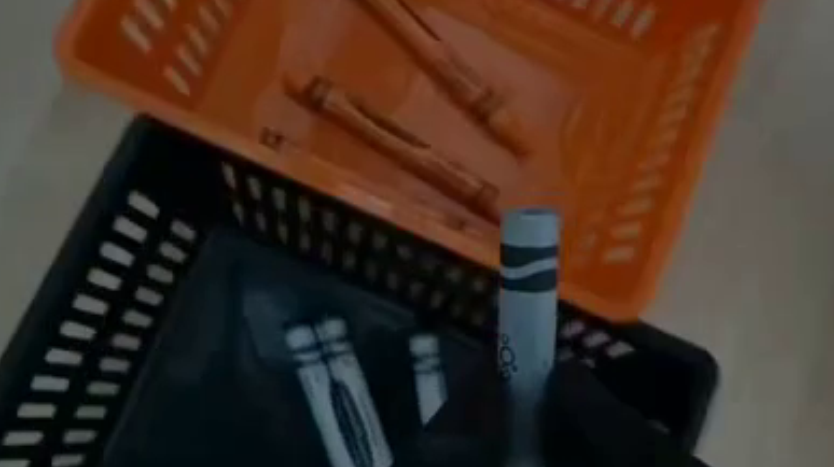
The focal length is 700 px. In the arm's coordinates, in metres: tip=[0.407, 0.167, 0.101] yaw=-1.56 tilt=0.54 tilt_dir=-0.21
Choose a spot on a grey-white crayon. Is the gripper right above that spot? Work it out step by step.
Grey-white crayon: pixel (518, 384)
Spot straight below the gripper: (443, 393)
Error right in the image: about -0.003 m
Error up in the image: about 0.001 m
Image right, in the arm's axes = (cos(yaw), sin(yaw)) = (cos(-1.56), sin(-1.56)) = (0.011, -1.000)
Image up, in the arm's axes = (-sin(yaw), cos(yaw)) = (1.000, 0.011)
Move = error right * image right + error up * image up = -0.003 * (0.011, -1.000) + 0.001 * (1.000, 0.011) = (0.001, 0.003) m
Target = tip + move = (0.407, 0.167) + (0.001, 0.003) = (0.408, 0.170) m
Length of the move = sqrt(0.001^2 + 0.003^2) = 0.003 m
Lined up (within 0.02 m)? 0.003 < 0.02, so yes
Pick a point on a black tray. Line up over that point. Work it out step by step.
Black tray: pixel (39, 425)
Spot straight below the gripper: (443, 393)
Error right in the image: about -0.099 m
Error up in the image: about -0.008 m
Image right, in the arm's axes = (cos(yaw), sin(yaw)) = (cos(-1.56), sin(-1.56)) = (0.011, -1.000)
Image up, in the arm's axes = (-sin(yaw), cos(yaw)) = (1.000, 0.011)
Move = error right * image right + error up * image up = -0.099 * (0.011, -1.000) + (-0.008) * (1.000, 0.011) = (-0.009, 0.099) m
Target = tip + move = (0.407, 0.167) + (-0.009, 0.099) = (0.398, 0.266) m
Length of the move = sqrt((-0.009)^2 + 0.099^2) = 0.099 m
Lined up already (within 0.02 m)? 0.099 >= 0.02, so no
